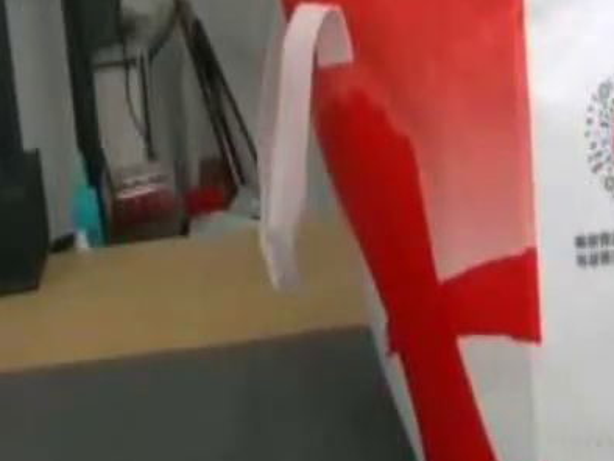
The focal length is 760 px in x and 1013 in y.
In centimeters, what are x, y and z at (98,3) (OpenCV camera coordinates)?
(-52.0, -42.5, 184.0)

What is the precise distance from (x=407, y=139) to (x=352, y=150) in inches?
1.44

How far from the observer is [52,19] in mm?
1314

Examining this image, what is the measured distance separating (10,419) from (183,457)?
0.155m

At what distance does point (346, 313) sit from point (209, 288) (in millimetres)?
152

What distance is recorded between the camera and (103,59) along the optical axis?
6.137ft

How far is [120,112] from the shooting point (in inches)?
75.54

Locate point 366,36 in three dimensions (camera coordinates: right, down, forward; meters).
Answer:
(0.027, -0.068, 0.354)

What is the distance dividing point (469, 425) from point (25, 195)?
576 millimetres

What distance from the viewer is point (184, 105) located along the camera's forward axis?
3.171 m

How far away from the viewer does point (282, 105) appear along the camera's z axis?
38.3 centimetres

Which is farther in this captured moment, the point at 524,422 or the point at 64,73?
the point at 64,73

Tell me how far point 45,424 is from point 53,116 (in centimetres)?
79.6

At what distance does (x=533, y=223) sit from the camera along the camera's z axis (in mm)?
327

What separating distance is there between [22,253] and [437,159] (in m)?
0.583

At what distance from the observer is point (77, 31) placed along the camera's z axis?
141.3 centimetres

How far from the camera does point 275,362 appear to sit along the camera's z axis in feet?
2.104

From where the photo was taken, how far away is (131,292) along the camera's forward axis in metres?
0.791

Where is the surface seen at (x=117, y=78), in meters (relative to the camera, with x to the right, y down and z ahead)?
(-0.489, -0.294, 1.904)
